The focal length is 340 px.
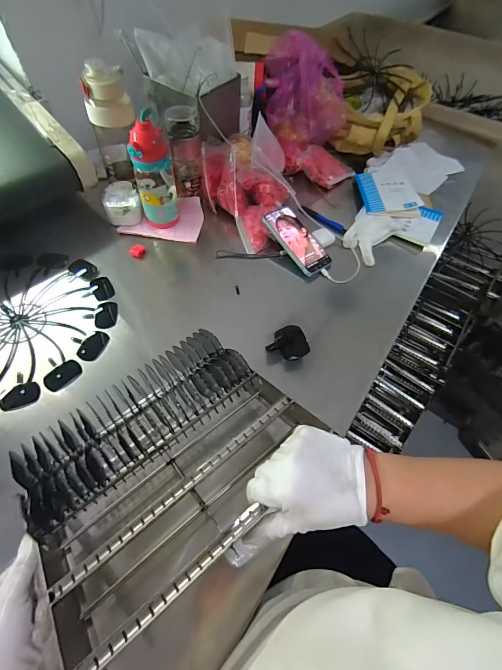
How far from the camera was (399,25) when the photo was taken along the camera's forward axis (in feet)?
4.431

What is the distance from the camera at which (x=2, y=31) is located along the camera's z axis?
680 mm

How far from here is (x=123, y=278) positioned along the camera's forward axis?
72.7cm

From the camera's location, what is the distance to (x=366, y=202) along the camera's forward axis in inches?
31.69

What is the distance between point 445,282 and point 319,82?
0.723 metres

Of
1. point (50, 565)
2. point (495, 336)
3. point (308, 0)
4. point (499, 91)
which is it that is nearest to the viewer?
point (50, 565)

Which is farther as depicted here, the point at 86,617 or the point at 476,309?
the point at 476,309

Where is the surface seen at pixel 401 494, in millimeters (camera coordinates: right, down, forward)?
(132, 140, 304)

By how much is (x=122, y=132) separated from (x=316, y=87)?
1.518 feet

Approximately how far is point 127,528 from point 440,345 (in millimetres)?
1136

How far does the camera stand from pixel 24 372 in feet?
1.857

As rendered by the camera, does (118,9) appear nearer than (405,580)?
No

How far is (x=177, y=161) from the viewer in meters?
0.716

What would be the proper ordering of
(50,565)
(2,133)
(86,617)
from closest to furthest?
1. (86,617)
2. (50,565)
3. (2,133)

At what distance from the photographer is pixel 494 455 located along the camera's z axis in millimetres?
1237

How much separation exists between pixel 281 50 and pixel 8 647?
1129mm

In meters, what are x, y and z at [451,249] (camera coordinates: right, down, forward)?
(0.652, -0.279, 1.122)

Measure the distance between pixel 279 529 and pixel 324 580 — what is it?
0.153 meters

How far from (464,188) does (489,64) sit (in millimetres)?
722

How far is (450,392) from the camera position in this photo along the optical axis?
4.571ft

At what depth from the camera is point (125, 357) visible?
0.604 m

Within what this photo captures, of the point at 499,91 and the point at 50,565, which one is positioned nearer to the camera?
the point at 50,565

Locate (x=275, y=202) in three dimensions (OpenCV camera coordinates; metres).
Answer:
(0.054, -0.290, 0.756)
